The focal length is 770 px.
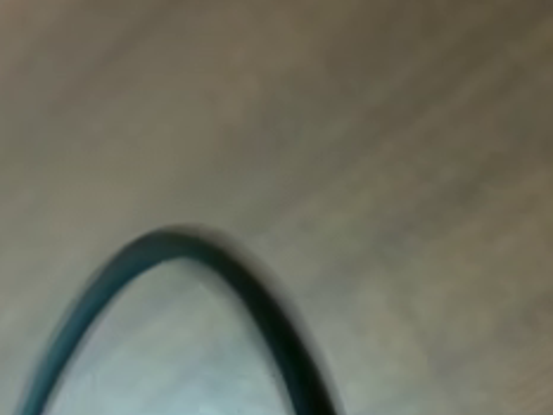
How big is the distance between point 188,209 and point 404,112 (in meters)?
0.12

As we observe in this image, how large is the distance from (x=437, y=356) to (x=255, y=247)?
103 millimetres

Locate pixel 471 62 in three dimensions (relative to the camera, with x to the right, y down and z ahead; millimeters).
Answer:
(81, -59, 318)

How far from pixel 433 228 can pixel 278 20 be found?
0.13 m

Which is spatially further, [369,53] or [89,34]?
[89,34]

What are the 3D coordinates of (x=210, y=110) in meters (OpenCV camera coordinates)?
(-0.032, -0.047, 0.388)

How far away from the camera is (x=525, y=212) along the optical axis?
11.78 inches

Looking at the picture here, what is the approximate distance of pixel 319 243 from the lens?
348mm

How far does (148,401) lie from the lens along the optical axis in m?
0.39

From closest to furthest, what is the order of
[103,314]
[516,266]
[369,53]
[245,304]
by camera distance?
[516,266] → [369,53] → [245,304] → [103,314]

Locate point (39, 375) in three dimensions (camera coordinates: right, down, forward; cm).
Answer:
(-13.1, 9.5, 43.6)

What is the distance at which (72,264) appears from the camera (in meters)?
0.43

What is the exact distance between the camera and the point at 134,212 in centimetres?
40.8

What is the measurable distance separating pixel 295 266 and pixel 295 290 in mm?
11

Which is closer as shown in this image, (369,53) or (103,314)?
(369,53)

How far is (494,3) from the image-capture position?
31.4cm

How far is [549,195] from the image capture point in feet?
0.97

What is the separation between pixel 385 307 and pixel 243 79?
0.432 feet

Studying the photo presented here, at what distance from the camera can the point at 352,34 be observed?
0.35 metres

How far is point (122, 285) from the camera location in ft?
1.34

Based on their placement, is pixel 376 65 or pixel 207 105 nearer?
pixel 376 65

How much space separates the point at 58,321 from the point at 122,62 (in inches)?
5.69

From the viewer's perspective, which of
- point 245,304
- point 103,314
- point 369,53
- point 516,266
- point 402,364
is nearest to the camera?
point 516,266
